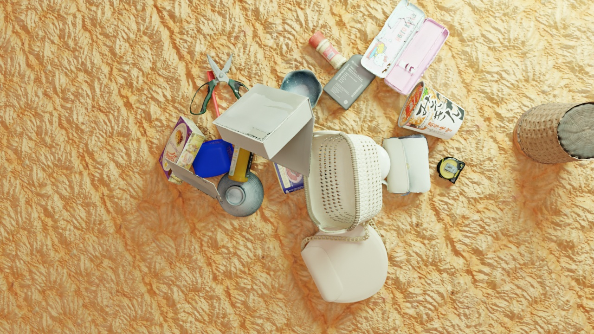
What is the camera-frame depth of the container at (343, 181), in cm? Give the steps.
Edge pixels: (338, 130), (338, 232)
Real span parallel to the image plane ≈ 25.0 cm
Span in the image = 232 − 130 = 102 px
Focal length ≈ 430 px
Distance = focal length × real span / span in the image = 430 × 25.0 / 102 = 105.4 cm
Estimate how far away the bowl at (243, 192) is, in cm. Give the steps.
Edge pixels: (217, 190), (263, 190)
Real span parallel to the image plane ≈ 12.7 cm
Span in the image = 263 − 217 = 46 px
Distance = focal length × real span / span in the image = 430 × 12.7 / 46 = 118.7 cm
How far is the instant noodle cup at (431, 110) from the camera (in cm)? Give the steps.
Edge pixels: (406, 99), (456, 132)
Real span parallel to the image plane ≈ 14.8 cm
Span in the image = √((456 − 406)² + (132 − 99)²) = 60 px
Distance = focal length × real span / span in the image = 430 × 14.8 / 60 = 106.1 cm
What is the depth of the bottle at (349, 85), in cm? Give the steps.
Edge pixels: (362, 55), (328, 94)
Real span parallel to the image plane ≈ 13.5 cm
Span in the image = √((362 − 328)² + (94 − 55)²) = 52 px
Distance = focal length × real span / span in the image = 430 × 13.5 / 52 = 111.6 cm
